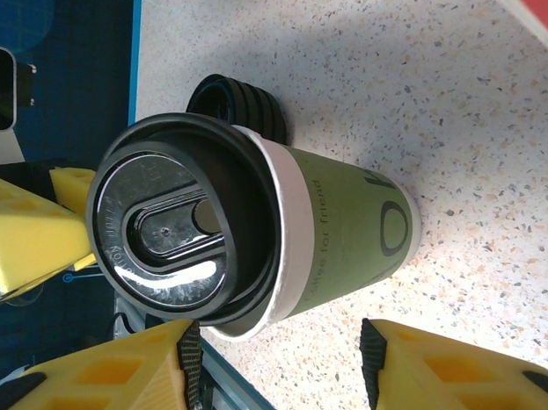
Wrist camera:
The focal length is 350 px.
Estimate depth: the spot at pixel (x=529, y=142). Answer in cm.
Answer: Somewhere near 15 cm.
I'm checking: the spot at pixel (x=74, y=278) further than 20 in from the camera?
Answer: Yes.
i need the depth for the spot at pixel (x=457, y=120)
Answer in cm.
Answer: I'd estimate 17 cm.
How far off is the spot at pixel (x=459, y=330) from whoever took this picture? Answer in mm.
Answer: It's 172 mm away.
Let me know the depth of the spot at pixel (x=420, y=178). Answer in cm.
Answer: Maybe 19 cm.
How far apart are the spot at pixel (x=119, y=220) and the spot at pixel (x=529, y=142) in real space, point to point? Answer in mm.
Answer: They're about 174 mm apart.
